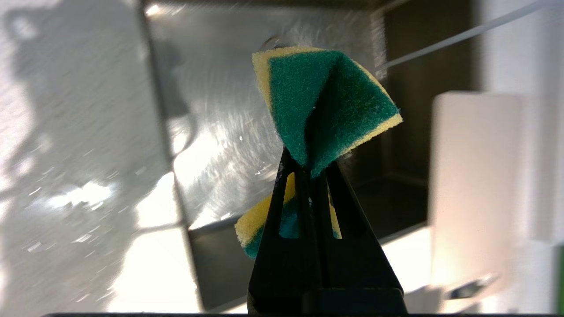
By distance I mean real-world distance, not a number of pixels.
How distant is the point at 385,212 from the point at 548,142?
29.5 centimetres

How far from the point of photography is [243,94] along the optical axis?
0.507m

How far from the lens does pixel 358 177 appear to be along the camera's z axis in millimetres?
600

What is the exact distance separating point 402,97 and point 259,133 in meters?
0.290

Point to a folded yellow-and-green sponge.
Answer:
(326, 105)

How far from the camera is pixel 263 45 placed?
0.517 meters

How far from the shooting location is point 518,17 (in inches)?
17.50

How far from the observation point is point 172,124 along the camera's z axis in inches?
18.31

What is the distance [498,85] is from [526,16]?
118mm

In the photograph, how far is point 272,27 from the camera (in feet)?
1.693

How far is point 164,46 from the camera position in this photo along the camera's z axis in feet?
1.464

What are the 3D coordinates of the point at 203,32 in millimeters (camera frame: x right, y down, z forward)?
(-132, -215, 468)

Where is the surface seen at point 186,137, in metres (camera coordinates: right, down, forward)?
(-0.161, -0.044, 0.474)

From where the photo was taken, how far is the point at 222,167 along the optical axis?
0.501m

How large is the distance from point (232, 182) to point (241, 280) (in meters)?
0.193
